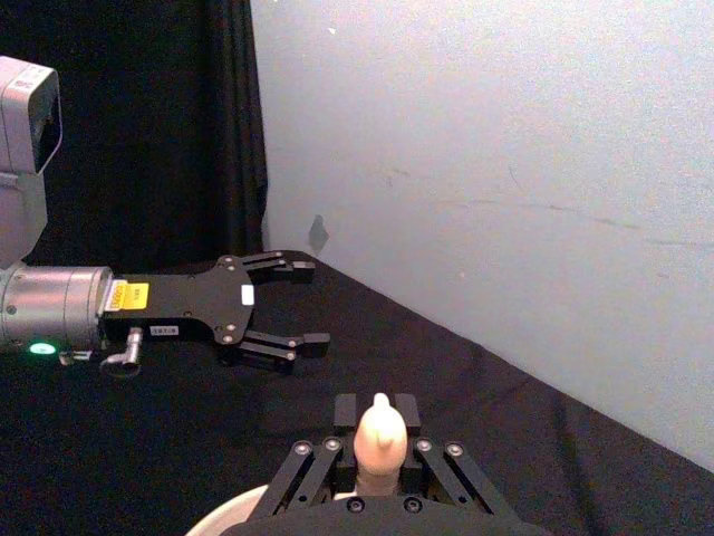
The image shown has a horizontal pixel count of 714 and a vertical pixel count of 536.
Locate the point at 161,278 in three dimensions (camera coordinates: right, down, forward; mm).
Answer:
(-138, 7, 313)

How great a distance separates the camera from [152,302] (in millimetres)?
294

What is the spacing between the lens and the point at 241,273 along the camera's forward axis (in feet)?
1.088

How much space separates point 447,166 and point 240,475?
38.6 cm

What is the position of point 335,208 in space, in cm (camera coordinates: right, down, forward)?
(-3.2, -9.9, 72.9)

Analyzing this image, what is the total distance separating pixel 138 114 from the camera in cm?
79.6

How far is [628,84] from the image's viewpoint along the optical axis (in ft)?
1.140

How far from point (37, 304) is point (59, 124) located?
0.366 ft

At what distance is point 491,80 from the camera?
447 mm

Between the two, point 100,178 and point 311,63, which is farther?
point 100,178

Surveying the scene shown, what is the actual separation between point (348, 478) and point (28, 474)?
32.0 centimetres

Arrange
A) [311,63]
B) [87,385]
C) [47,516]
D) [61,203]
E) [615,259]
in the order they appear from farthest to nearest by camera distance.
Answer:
[61,203] > [311,63] > [87,385] > [615,259] > [47,516]

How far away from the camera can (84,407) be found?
0.396 metres

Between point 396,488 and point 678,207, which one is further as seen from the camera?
point 678,207

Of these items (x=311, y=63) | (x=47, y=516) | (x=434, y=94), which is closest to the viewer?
(x=47, y=516)

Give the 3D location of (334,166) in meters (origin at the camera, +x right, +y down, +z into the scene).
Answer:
(-0.033, -0.163, 0.708)

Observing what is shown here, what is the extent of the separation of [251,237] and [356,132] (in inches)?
15.76

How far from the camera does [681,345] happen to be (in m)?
0.354

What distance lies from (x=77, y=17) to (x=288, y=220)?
1.572 feet

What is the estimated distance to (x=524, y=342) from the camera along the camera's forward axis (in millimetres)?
475

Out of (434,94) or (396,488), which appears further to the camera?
(434,94)

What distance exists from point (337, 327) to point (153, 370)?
0.218m

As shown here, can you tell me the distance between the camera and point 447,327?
0.565 metres
